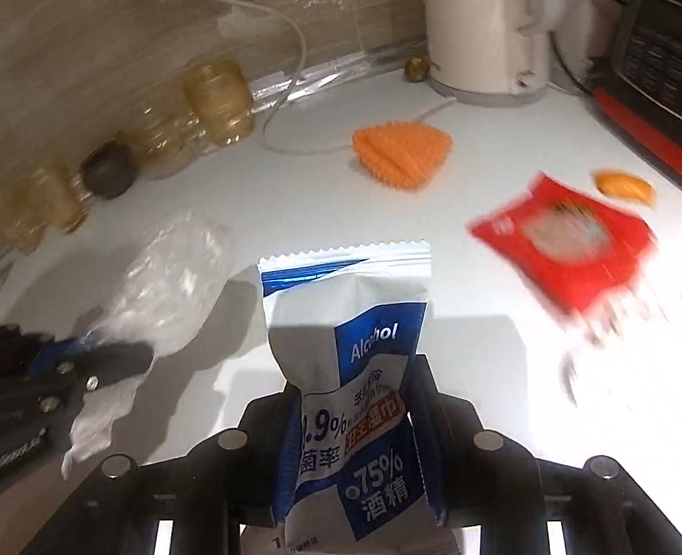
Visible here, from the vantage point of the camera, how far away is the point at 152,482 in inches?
2.81

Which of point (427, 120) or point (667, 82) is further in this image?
point (427, 120)

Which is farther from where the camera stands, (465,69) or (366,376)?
(465,69)

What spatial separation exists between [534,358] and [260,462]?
0.176m

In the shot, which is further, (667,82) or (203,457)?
(667,82)

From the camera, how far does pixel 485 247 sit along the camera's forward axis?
254 mm

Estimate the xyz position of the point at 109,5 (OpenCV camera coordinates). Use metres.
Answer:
(-0.264, -0.300, 0.299)

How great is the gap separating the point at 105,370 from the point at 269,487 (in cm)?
10.7

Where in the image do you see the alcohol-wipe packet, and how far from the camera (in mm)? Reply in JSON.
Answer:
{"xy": [353, 359], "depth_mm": 110}

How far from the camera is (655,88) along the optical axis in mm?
226

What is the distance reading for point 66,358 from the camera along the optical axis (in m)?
0.131

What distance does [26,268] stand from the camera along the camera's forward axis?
1.300ft

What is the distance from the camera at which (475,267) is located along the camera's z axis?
0.246 meters

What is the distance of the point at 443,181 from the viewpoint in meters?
0.305

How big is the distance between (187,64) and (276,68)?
0.114 metres

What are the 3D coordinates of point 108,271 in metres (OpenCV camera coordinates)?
(-0.230, -0.005, 0.338)

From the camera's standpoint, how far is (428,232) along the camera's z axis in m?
0.274

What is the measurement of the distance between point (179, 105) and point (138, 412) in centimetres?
33.9
